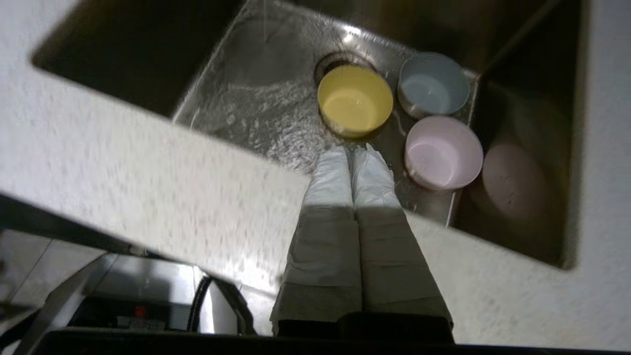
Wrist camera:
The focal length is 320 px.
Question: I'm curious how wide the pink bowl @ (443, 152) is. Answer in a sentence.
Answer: The physical width of the pink bowl @ (443, 152) comes out to 4 inches.

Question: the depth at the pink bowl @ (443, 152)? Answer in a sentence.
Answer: The z-distance from the camera to the pink bowl @ (443, 152) is 18 inches.

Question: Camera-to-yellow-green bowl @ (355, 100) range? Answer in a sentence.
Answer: The distance from the camera to the yellow-green bowl @ (355, 100) is 19 inches.

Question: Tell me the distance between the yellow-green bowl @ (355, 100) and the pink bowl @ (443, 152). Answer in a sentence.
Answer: The distance separating the yellow-green bowl @ (355, 100) and the pink bowl @ (443, 152) is roughly 6 inches.

